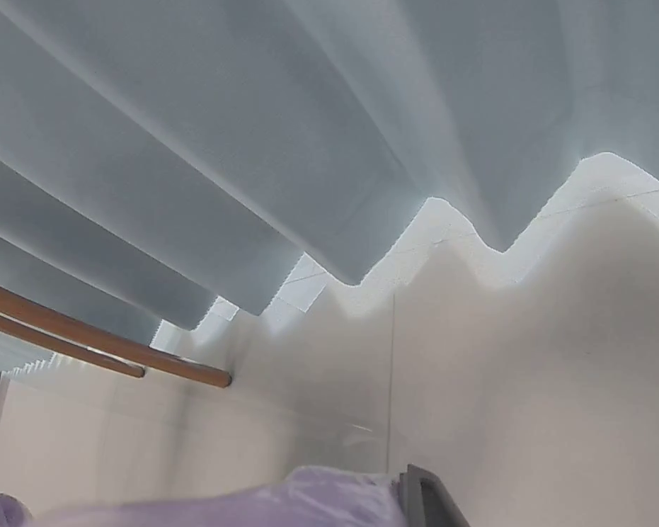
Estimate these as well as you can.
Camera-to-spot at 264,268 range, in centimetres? 55.2
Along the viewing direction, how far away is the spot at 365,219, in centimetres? 42.7
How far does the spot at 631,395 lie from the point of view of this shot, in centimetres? 24.7
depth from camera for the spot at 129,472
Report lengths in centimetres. 68.7
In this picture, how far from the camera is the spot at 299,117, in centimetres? 33.4
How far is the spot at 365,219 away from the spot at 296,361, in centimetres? 23.5
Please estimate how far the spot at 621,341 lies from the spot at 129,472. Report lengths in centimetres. 90.1
